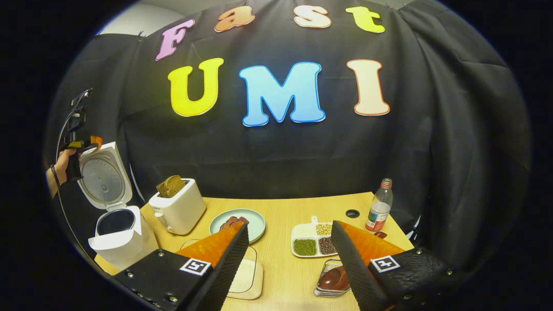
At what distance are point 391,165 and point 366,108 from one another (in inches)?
13.12

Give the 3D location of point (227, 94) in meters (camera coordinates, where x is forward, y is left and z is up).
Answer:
(0.635, 0.214, 0.292)

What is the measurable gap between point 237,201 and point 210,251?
2.163 feet

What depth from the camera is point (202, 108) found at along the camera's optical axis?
655 mm

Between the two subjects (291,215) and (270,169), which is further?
(270,169)

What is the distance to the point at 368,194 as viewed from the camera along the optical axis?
638 millimetres

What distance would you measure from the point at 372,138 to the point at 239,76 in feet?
2.146

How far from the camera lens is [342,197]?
2.135 feet

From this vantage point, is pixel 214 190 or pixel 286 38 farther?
pixel 214 190

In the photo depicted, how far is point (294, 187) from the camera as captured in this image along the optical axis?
71.8 cm

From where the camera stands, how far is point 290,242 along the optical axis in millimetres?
441

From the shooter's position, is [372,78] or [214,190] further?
[214,190]

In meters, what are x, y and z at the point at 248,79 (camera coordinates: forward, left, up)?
(0.610, 0.121, 0.361)

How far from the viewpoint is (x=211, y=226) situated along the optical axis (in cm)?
50.9

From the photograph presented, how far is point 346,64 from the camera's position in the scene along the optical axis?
55.7cm

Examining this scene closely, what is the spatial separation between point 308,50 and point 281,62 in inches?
5.48

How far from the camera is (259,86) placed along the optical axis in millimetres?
615

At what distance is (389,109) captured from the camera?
58.4 centimetres

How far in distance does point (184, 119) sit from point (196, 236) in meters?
0.571

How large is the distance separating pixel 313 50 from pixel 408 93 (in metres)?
0.491

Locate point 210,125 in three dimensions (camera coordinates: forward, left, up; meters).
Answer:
(0.674, 0.292, 0.149)
